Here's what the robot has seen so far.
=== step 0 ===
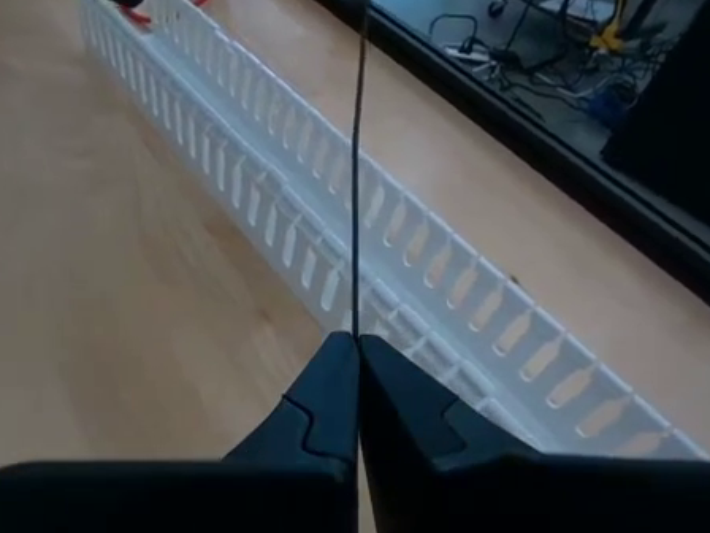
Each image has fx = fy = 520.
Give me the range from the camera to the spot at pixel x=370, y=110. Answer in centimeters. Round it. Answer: Around 36 cm.
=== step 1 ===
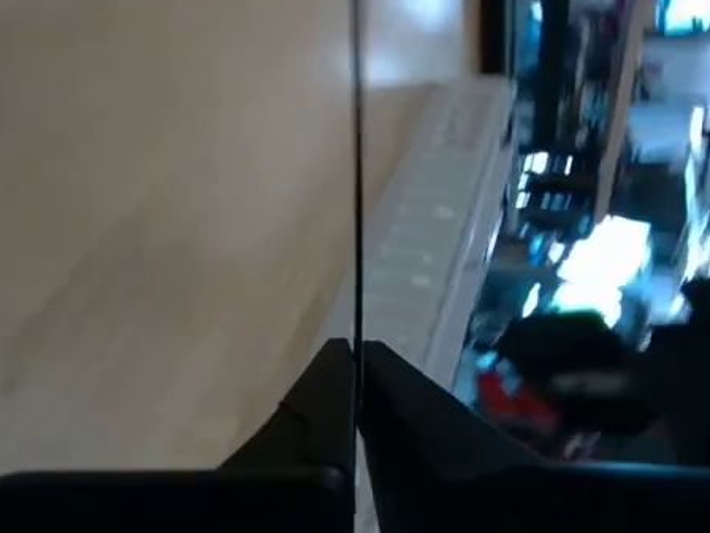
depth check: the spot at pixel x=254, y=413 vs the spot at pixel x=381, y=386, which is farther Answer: The spot at pixel x=254, y=413.
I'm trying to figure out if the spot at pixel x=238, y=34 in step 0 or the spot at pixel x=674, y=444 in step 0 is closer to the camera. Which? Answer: The spot at pixel x=674, y=444 in step 0.
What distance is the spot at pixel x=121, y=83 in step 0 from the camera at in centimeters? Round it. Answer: Around 30 cm.
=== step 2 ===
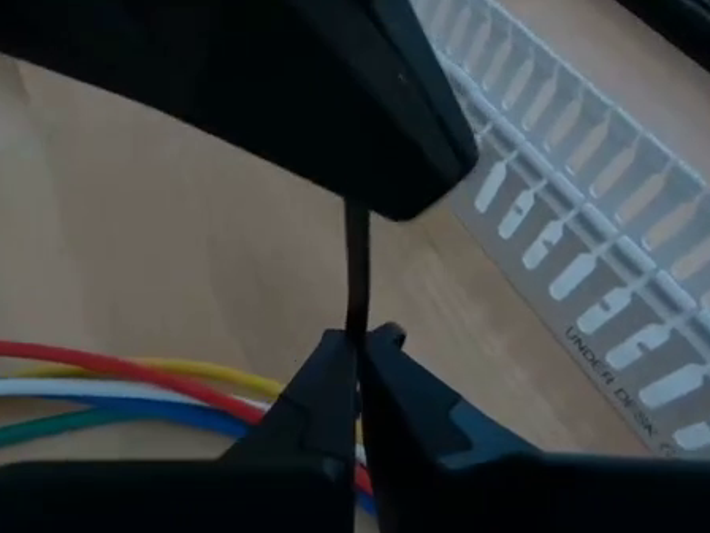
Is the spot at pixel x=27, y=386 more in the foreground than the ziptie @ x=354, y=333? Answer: No.
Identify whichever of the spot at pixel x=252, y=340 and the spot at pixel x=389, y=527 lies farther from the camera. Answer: The spot at pixel x=252, y=340.
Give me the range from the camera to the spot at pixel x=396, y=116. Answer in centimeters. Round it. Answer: Around 6 cm.
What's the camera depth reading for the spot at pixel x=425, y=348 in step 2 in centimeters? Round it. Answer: Around 18 cm.
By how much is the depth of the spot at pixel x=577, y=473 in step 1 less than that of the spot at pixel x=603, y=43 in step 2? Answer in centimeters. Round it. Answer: 27 cm.
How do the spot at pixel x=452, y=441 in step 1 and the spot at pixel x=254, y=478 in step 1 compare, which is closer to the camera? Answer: The spot at pixel x=254, y=478 in step 1.
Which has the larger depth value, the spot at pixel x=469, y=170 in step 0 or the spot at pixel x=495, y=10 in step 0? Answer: The spot at pixel x=495, y=10 in step 0.
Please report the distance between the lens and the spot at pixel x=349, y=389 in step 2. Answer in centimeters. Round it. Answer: Around 8 cm.
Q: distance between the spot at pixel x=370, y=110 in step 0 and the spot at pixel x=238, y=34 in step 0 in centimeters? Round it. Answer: Around 12 cm.
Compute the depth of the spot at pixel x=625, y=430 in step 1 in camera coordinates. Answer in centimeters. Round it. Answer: Around 24 cm.
